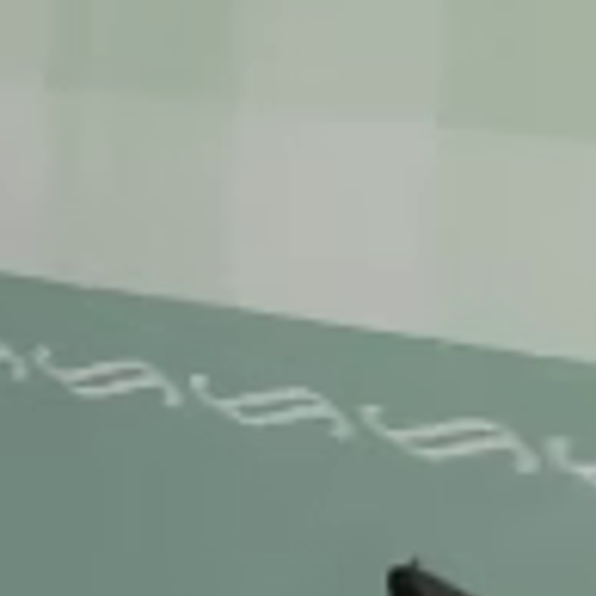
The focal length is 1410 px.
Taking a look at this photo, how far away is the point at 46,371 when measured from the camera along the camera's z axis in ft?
1.009

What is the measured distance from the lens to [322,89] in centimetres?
27.9

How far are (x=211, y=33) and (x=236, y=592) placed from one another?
0.119 meters

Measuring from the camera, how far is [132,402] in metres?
0.303

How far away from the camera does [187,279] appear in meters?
0.294

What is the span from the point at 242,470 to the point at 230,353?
26 millimetres

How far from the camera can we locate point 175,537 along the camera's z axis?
12.07 inches

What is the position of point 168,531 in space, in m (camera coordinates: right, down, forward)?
(-0.028, 0.051, 0.307)

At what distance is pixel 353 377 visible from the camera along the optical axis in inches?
11.36

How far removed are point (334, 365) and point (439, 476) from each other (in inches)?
1.20

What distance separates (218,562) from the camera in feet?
0.999

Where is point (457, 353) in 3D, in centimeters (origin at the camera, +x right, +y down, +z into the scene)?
(3.1, 1.1, 28.2)

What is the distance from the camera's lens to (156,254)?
0.968ft

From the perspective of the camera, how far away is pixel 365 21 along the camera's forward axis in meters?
0.274

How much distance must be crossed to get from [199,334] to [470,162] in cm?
6.7

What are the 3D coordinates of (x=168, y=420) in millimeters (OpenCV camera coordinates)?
(-28, 27, 302)

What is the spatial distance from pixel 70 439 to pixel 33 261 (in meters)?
0.041

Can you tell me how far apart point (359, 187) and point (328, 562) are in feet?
0.261
